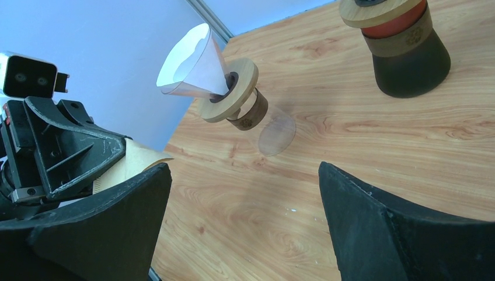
How far in the gripper's pointing direction does the filter at (133, 161) lie beyond the fingertips?
A. 2.6 cm
B. 4.6 cm
A.
sideways move needed to align with the carafe at (408, 58)?
A. 20.6 cm to the left
B. 20.6 cm to the right
B.
I need to line up with the filter at (133, 161). How far sideways?
A. 7.9 cm to the left
B. 7.9 cm to the right
A.
